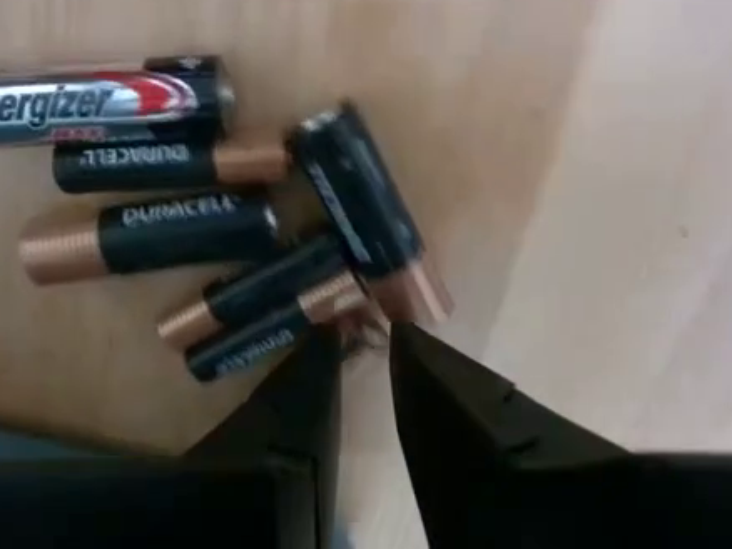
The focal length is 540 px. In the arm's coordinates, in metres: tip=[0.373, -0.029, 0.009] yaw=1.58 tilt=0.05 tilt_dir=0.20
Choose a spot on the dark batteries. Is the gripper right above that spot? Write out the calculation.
Dark batteries: at (350, 301)
Spot straight below the gripper: (362, 329)
Offset right in the image: about -0.003 m
Offset up in the image: about 0.008 m
Image right, in the arm's axes = (cos(yaw), sin(yaw)) = (cos(1.58), sin(1.58)) = (-0.009, 1.000)
Image up, in the arm's axes = (-sin(yaw), cos(yaw)) = (-1.000, -0.009)
Move = offset right * image right + offset up * image up = -0.003 * (-0.009, 1.000) + 0.008 * (-1.000, -0.009) = (-0.008, -0.003) m
New position = tip + move = (0.373, -0.029) + (-0.008, -0.003) = (0.365, -0.032) m
Length of the move = sqrt((-0.008)^2 + (-0.003)^2) = 0.009 m
Lined up (within 0.02 m)? 0.009 < 0.02, so yes
